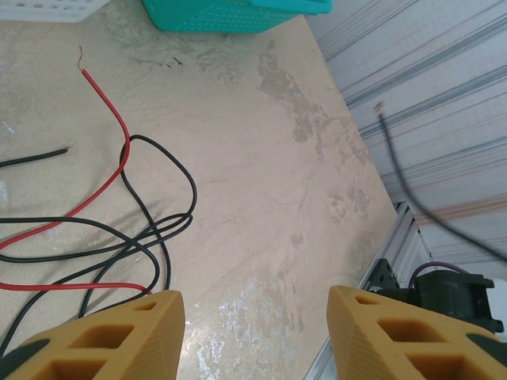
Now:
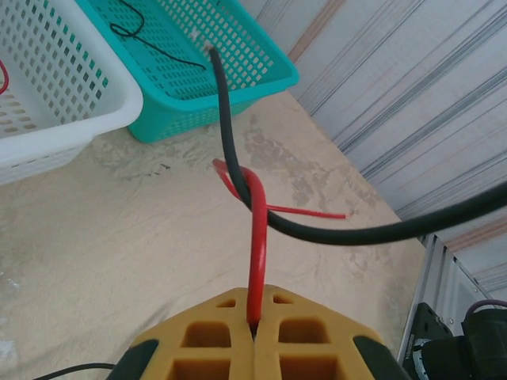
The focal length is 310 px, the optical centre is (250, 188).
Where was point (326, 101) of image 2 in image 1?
[344, 50]
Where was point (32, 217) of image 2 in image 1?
[33, 67]
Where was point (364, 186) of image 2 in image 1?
[359, 143]
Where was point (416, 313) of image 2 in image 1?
[376, 266]
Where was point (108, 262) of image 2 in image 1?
[107, 136]
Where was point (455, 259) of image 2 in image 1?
[419, 231]
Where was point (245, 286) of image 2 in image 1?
[235, 198]
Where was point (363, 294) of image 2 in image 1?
[336, 237]
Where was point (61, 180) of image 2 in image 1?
[68, 38]
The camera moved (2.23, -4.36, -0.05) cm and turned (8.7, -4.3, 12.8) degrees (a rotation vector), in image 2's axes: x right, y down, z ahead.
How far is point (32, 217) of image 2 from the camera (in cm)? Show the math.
Match in image 1: (33, 67)
Lens distortion: small
Corrected for the turn = (33, 67) rotated by (-8.7, 4.3, -12.8) degrees = (58, 166)
Parallax in y = 166 - 217 = -51 px
Pixels from centre = 166 - 188 = -22 px
Depth = (focal length * move down - pixels from centre * move ahead) / parallax = (310 * (-4.36) - (-22) * (-0.05)) / (-51) = (-1351.6 - 1.1) / (-51) = -1352.7 / (-51) = 26.5 cm
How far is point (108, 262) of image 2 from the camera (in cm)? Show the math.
Match in image 1: (107, 136)
Lens distortion: small
Corrected for the turn = (107, 136) rotated by (-8.7, 4.3, -12.8) degrees = (133, 213)
Parallax in y = 213 - 262 = -49 px
Pixels from centre = 213 - 188 = 25 px
Depth = (focal length * move down - pixels from centre * move ahead) / parallax = (310 * (-4.36) - 25 * (-0.05)) / (-49) = (-1351.6 - (-1.25)) / (-49) = -1350.35 / (-49) = 27.6 cm
